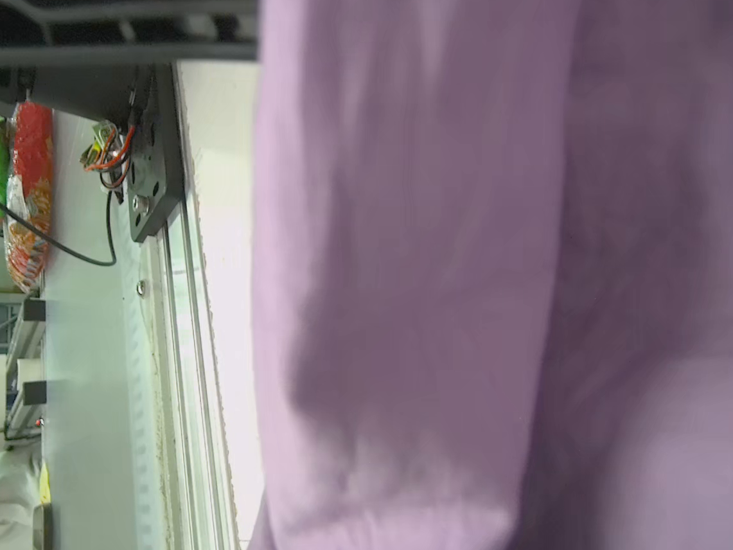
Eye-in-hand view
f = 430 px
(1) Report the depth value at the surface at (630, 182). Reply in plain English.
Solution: Looks like 3.1 inches.
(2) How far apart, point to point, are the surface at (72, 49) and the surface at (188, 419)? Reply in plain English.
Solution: My estimate is 7.5 inches.
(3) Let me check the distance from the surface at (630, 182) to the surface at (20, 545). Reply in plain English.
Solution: Around 38.5 inches.
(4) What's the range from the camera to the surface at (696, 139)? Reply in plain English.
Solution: Maybe 2.9 inches.
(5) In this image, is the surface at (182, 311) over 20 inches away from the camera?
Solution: no
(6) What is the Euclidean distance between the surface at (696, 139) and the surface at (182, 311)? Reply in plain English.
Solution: About 9.0 inches, straight-line.
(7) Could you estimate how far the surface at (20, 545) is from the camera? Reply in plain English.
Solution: Maybe 25.9 inches.
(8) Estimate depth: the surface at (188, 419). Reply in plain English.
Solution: 8.8 inches from the camera.
